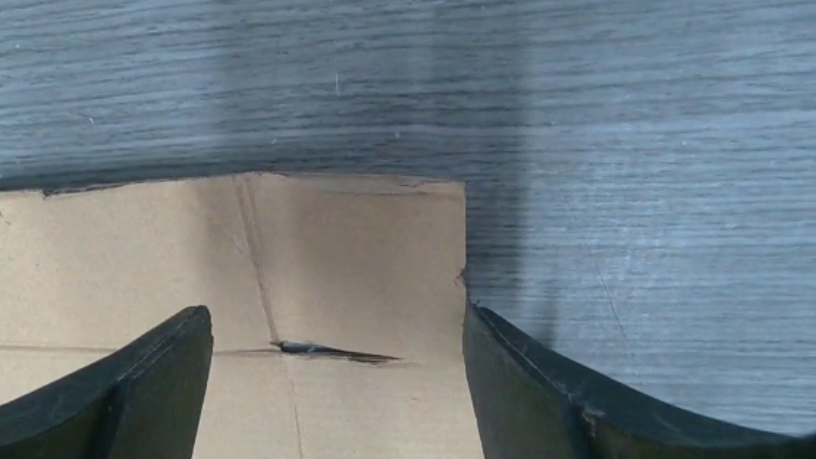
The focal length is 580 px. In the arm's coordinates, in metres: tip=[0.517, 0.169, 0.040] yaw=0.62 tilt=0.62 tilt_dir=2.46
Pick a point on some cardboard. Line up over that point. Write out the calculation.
Cardboard: pixel (13, 289)
Where the gripper would land: (345, 288)
Error right in the image: about -0.113 m
Error up in the image: about -0.009 m
Image right, in the arm's axes = (cos(yaw), sin(yaw)) = (cos(0.62), sin(0.62)) = (0.814, 0.581)
Image up, in the arm's axes = (-sin(yaw), cos(yaw)) = (-0.581, 0.814)
Move = error right * image right + error up * image up = -0.113 * (0.814, 0.581) + (-0.009) * (-0.581, 0.814) = (-0.087, -0.073) m
Goal = tip + move = (0.517, 0.169) + (-0.087, -0.073) = (0.430, 0.096) m
Distance to move = sqrt((-0.087)^2 + (-0.073)^2) = 0.114 m
Lined up to begin with (within 0.02 m)? 0.114 >= 0.02, so no
